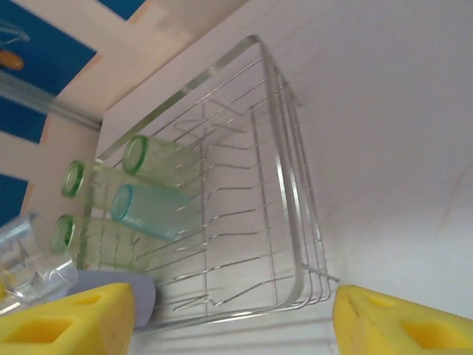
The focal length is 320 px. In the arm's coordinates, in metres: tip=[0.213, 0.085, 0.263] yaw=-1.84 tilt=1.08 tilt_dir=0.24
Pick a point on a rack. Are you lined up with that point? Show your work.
Rack: at (296, 225)
Where the gripper would land if it went straight down: (439, 317)
Gap right in the image ≈ -0.065 m
Gap up in the image ≈ 0.068 m
Image right, in the arm's axes = (cos(yaw), sin(yaw)) = (cos(-1.84), sin(-1.84)) = (-0.266, -0.964)
Image up, in the arm's axes = (-sin(yaw), cos(yaw)) = (0.964, -0.266)
Move = gap right × image right + gap up × image up = -0.065 × (-0.266, -0.964) + 0.068 × (0.964, -0.266) = (0.083, 0.045) m
Target = tip + move = (0.213, 0.085) + (0.083, 0.045) = (0.296, 0.130) m
Distance to move = √(0.083² + 0.045²) = 0.094 m
Lined up (within 0.02 m)? 0.094 ≥ 0.02, so no
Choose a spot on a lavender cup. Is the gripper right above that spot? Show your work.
Lavender cup: at (143, 297)
Where the gripper would land if it went straight down: (439, 317)
Gap right in the image ≈ -0.367 m
Gap up in the image ≈ 0.028 m
Image right, in the arm's axes = (cos(yaw), sin(yaw)) = (cos(-1.84), sin(-1.84)) = (-0.266, -0.964)
Image up, in the arm's axes = (-sin(yaw), cos(yaw)) = (0.964, -0.266)
Move = gap right × image right + gap up × image up = -0.367 × (-0.266, -0.964) + 0.028 × (0.964, -0.266) = (0.125, 0.346) m
Target = tip + move = (0.213, 0.085) + (0.125, 0.346) = (0.338, 0.431) m
Distance to move = √(0.125² + 0.346²) = 0.368 m
Lined up (within 0.02 m)? 0.368 ≥ 0.02, so no
